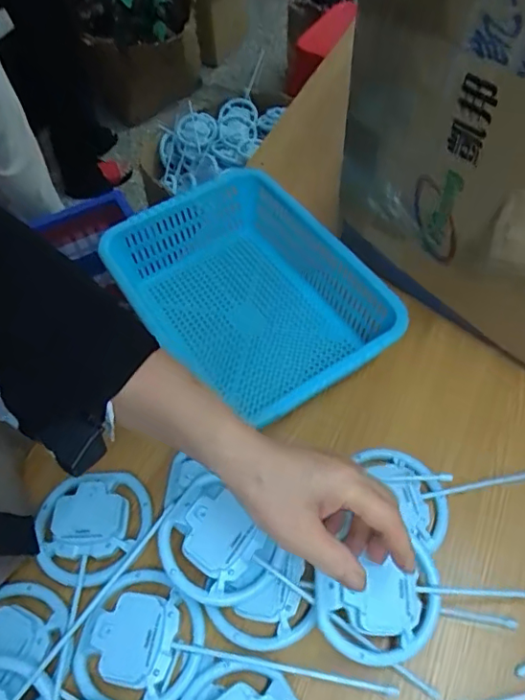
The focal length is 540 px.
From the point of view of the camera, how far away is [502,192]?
43.8cm

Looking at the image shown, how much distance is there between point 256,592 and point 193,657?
0.228 feet

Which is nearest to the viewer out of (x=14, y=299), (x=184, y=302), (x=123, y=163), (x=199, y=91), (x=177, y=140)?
(x=14, y=299)

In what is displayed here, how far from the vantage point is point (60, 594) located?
1.517 ft

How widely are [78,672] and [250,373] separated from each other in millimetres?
311

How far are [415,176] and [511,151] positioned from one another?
3.82 inches

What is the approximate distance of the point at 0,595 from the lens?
0.462m

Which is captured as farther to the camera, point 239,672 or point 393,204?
point 393,204

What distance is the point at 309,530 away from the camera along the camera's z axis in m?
0.338

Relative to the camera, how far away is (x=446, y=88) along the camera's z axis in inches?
15.88

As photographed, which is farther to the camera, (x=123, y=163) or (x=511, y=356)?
(x=123, y=163)

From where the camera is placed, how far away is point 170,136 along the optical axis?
4.639 ft

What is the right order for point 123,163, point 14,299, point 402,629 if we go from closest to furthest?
point 14,299
point 402,629
point 123,163

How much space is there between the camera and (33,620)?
442 millimetres

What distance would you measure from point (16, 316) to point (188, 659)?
0.292 m

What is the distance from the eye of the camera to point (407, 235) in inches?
21.50

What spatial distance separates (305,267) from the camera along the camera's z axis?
630mm

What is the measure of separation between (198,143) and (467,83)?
43.60 inches

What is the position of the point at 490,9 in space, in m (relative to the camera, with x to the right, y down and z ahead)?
(0.154, -0.230, 0.365)

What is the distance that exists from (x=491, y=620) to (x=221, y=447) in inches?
10.96

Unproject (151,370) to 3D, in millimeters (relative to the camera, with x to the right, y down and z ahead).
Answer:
(-75, 14, 367)

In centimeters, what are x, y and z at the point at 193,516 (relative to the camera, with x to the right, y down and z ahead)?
(-5.6, 13.4, 43.4)

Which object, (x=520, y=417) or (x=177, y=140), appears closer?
(x=520, y=417)
